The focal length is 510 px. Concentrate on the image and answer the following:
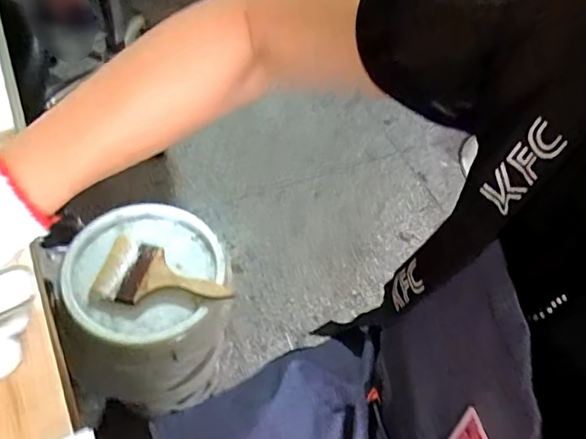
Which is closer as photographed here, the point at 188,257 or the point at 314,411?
the point at 314,411

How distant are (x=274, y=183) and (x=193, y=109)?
47.00 inches

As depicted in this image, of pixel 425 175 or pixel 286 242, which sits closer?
pixel 286 242

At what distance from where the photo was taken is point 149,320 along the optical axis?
74.6 centimetres

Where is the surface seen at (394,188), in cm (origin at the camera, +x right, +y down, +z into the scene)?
(31.3, -9.5, 159.5)

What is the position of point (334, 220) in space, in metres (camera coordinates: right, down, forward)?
(0.119, 0.003, 1.491)

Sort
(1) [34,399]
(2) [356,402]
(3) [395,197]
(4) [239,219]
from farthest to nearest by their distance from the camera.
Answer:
(3) [395,197]
(4) [239,219]
(2) [356,402]
(1) [34,399]

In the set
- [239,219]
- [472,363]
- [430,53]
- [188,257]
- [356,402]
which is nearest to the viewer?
[472,363]

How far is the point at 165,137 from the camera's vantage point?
347mm

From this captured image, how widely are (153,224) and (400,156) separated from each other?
102.7cm

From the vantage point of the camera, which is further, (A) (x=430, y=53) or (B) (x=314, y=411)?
(B) (x=314, y=411)

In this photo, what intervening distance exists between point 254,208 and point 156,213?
0.61 metres

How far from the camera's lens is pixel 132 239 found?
0.83 m

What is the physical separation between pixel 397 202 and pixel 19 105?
4.079 feet

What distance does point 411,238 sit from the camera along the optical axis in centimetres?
153.7

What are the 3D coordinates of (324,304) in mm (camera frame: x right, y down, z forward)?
(83, 222, 1332)

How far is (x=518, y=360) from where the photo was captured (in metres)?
0.22

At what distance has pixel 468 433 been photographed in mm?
256

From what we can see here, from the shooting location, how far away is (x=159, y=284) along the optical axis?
76.0 cm

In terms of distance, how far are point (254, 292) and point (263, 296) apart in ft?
0.09

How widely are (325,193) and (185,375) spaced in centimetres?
84.6

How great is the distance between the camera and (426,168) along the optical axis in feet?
5.46

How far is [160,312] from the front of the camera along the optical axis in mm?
754
